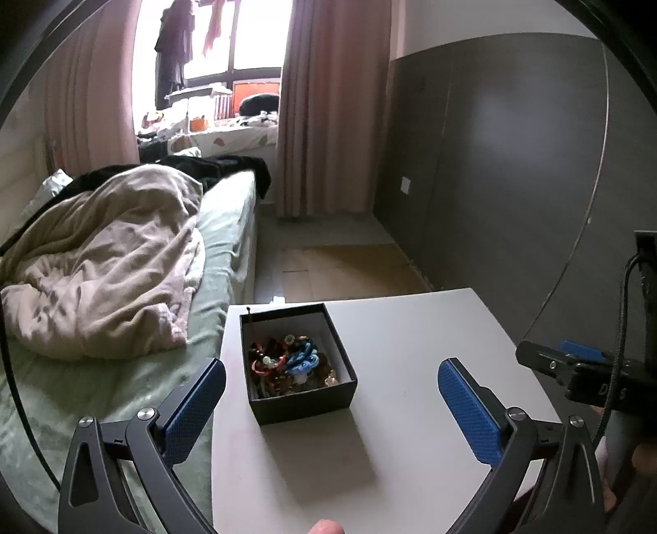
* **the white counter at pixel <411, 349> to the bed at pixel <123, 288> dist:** 44 centimetres
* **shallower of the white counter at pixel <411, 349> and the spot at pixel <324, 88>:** the white counter at pixel <411, 349>
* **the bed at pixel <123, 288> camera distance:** 30 centimetres
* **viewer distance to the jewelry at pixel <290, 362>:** 26 centimetres
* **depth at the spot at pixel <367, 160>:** 147 centimetres
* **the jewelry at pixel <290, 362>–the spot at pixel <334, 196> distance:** 154 centimetres
